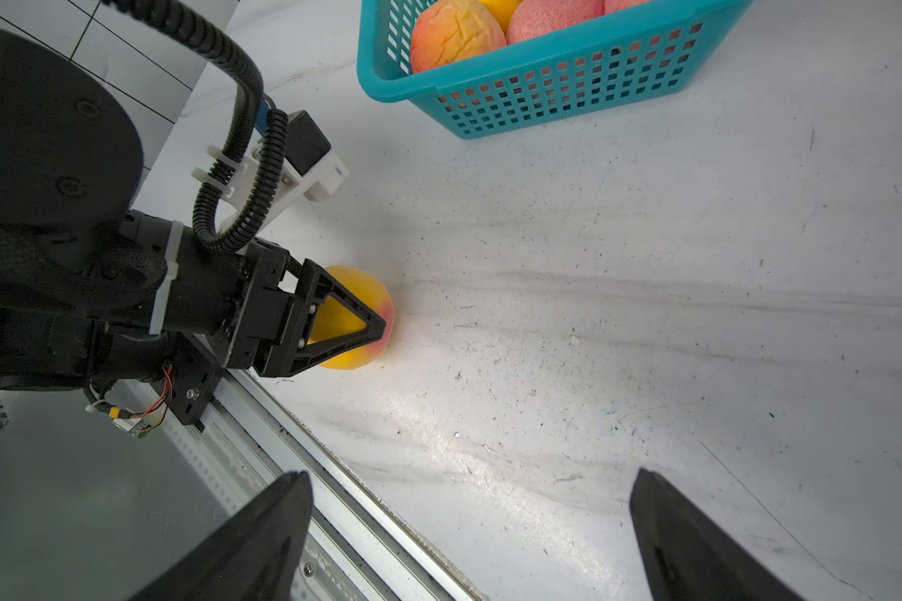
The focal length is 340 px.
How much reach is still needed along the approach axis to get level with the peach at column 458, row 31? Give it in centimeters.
Approx. 21.4cm
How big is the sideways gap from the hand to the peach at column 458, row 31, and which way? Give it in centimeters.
Left 1.2cm
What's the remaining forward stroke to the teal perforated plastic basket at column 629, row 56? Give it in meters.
Approx. 0.194m
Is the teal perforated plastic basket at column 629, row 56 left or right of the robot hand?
Right
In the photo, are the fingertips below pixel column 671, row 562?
No
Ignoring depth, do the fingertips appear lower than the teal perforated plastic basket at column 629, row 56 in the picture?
Yes
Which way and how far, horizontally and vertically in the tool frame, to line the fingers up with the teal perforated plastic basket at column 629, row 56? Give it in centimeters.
Right 9.7cm; up 12.1cm
